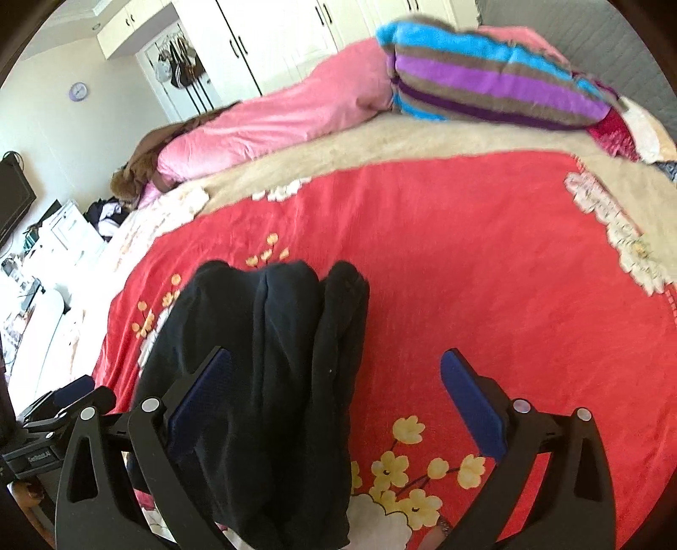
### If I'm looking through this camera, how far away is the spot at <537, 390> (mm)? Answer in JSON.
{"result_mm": 131}

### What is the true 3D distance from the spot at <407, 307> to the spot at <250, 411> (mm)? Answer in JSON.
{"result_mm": 148}

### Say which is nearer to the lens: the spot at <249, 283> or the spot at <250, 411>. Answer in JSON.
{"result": "spot at <250, 411>"}

